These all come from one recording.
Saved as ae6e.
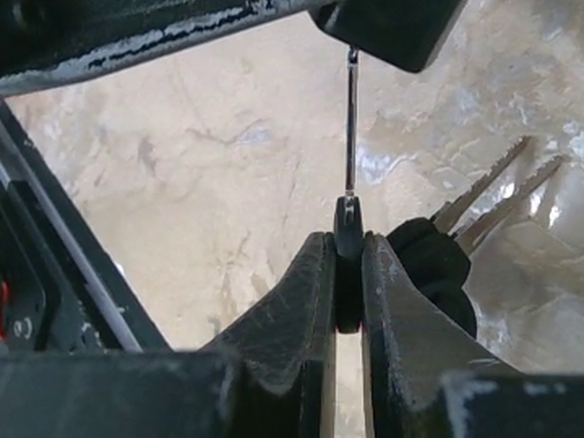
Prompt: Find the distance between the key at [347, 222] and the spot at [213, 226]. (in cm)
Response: I'd say 16.7 centimetres.

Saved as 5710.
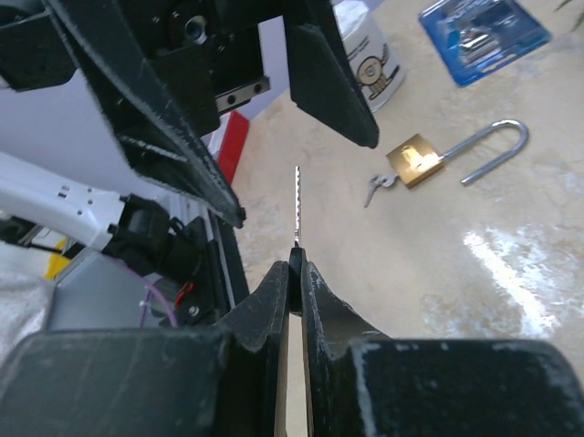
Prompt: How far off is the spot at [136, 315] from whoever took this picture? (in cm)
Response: The spot at [136, 315] sits about 59.6 centimetres away.

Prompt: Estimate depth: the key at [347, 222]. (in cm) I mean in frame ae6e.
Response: It's about 13.5 centimetres away.

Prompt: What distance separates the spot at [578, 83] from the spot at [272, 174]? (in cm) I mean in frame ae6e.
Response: 13.3 centimetres

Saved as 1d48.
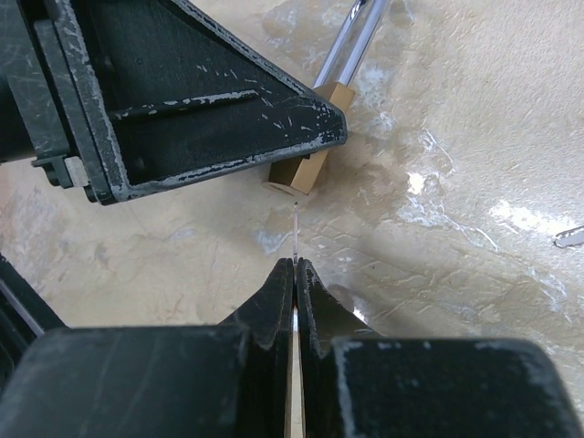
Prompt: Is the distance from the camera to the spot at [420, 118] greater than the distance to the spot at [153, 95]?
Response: yes

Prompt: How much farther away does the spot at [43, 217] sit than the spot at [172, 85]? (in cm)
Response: by 22.6 centimetres

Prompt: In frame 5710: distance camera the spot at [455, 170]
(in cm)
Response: Estimated at 37.9 centimetres.

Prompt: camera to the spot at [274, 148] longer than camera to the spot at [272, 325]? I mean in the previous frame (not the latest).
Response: yes

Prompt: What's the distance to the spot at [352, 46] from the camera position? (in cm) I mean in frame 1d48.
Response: About 14.5 centimetres.

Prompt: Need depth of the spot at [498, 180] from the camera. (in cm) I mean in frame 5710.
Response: 34.5 centimetres.

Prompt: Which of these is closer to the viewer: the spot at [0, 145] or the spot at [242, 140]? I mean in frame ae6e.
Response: That's the spot at [242, 140].

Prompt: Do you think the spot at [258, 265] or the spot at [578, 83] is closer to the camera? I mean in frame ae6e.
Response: the spot at [578, 83]

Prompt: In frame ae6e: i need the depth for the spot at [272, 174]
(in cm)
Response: About 26.3 centimetres.

